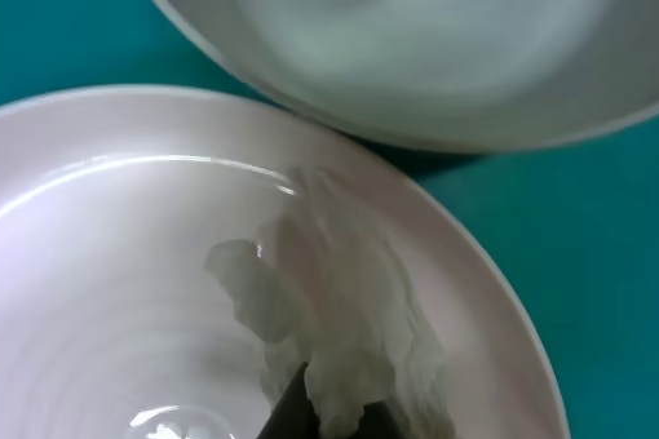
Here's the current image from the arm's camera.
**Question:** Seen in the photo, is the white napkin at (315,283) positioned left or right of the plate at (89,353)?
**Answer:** right

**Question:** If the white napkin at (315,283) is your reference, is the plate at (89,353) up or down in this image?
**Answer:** down

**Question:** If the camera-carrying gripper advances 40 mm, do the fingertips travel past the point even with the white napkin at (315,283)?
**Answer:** Yes

